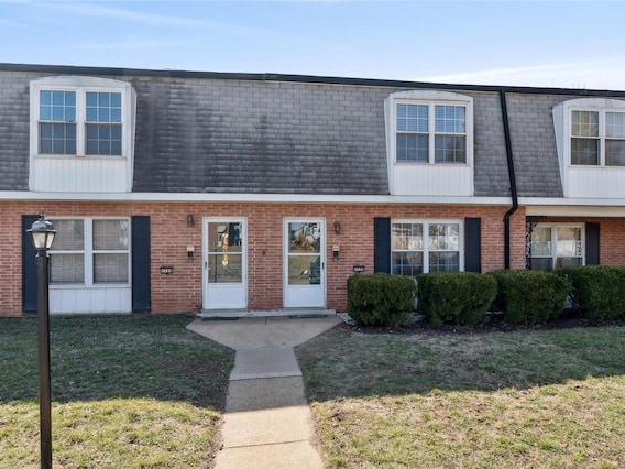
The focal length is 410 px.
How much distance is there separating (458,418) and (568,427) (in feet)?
3.21

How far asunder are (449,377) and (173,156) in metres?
7.06

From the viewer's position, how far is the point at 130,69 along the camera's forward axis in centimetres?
922

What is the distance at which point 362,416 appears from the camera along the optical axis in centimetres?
409

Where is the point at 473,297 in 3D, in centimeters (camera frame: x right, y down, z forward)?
(309, 121, 781)

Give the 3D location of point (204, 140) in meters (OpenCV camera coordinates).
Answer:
(-2.38, -2.07, 9.17)

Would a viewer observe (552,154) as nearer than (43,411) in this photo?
No

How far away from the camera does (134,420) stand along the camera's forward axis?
404 centimetres

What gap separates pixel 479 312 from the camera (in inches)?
311

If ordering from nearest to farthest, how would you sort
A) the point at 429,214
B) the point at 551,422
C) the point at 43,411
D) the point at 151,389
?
the point at 43,411 < the point at 551,422 < the point at 151,389 < the point at 429,214

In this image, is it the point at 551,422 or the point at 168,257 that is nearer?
the point at 551,422

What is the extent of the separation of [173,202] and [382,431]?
269 inches

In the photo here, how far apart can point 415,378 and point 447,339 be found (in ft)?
6.74

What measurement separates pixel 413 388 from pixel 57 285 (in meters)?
7.89

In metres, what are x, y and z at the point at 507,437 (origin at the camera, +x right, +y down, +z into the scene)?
(1.74, 1.81, 3.62)

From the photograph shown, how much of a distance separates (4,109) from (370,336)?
884 centimetres

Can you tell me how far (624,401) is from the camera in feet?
14.0

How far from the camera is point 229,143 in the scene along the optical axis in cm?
921

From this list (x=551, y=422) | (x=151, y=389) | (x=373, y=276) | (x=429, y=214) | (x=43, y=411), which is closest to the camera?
(x=43, y=411)

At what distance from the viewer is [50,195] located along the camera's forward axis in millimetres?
8679

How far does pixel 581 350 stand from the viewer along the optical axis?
6.04 m

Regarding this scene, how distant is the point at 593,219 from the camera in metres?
10.7

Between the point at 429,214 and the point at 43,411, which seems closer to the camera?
the point at 43,411
